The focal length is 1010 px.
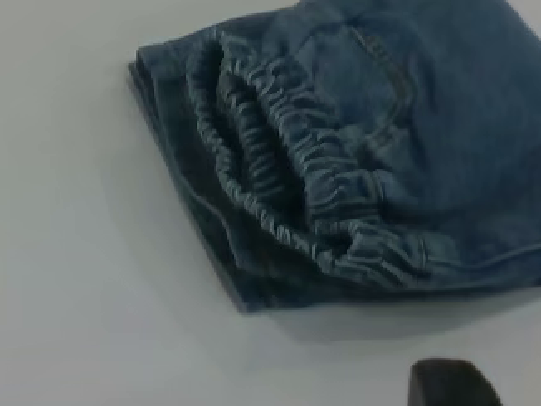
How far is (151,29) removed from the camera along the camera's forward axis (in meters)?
0.632

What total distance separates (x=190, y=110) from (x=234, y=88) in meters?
0.052

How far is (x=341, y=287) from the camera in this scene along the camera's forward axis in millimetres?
522

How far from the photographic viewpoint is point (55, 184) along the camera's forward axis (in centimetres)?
53.8

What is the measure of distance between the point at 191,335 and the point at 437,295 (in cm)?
13.6

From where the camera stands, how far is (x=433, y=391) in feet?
0.378

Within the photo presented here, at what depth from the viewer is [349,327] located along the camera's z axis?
20.40 inches

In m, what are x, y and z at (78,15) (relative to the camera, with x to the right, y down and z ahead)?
(-0.119, -0.116, 0.626)

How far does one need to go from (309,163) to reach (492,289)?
0.121 meters

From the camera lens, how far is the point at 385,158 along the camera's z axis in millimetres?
529

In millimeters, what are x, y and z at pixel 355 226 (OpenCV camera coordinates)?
(41, 11, 486)

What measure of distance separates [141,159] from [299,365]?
14.9 cm

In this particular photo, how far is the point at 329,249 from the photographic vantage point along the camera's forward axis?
487mm

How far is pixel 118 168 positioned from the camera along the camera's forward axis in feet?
1.813

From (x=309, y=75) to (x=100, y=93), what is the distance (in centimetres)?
12.6

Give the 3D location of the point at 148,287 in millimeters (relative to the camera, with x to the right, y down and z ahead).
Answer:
(-61, 43, 506)

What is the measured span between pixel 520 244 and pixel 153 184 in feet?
0.638

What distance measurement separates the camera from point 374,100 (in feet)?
1.830
